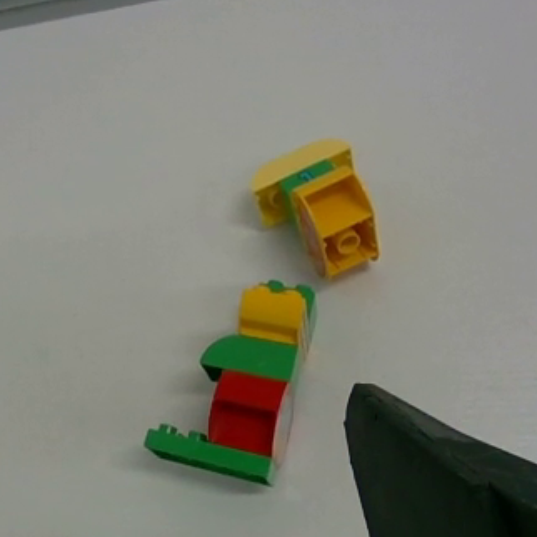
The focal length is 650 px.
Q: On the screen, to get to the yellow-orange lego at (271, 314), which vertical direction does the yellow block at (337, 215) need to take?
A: down
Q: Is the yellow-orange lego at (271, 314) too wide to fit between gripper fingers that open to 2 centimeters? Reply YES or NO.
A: YES
